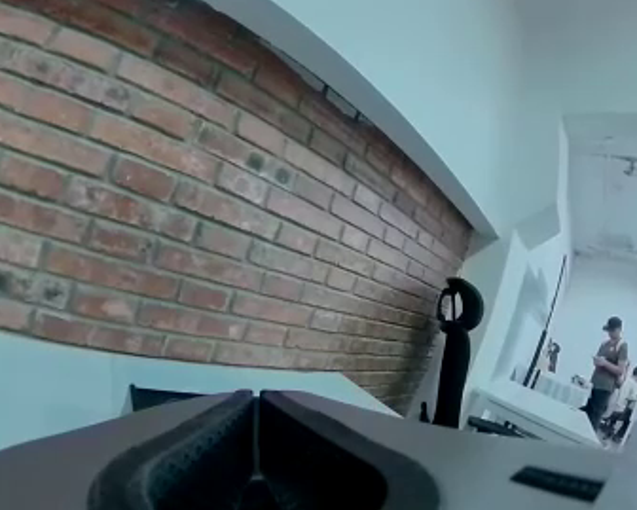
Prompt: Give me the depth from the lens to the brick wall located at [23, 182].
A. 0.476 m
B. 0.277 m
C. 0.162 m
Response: B. 0.277 m

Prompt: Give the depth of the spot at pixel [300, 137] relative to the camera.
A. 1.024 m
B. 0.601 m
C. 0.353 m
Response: B. 0.601 m

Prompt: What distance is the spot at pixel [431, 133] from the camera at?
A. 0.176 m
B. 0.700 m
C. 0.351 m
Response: B. 0.700 m

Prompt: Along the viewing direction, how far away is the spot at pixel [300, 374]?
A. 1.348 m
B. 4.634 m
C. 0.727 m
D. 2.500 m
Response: C. 0.727 m

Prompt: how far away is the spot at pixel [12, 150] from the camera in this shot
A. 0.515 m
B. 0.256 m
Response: B. 0.256 m

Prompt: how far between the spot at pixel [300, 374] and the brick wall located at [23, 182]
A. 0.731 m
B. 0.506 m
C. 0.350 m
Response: A. 0.731 m

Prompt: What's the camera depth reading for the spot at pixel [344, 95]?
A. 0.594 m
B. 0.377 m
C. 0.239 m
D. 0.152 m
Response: A. 0.594 m

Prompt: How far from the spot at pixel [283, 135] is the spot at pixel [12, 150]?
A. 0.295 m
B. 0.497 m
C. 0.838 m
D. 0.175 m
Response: B. 0.497 m

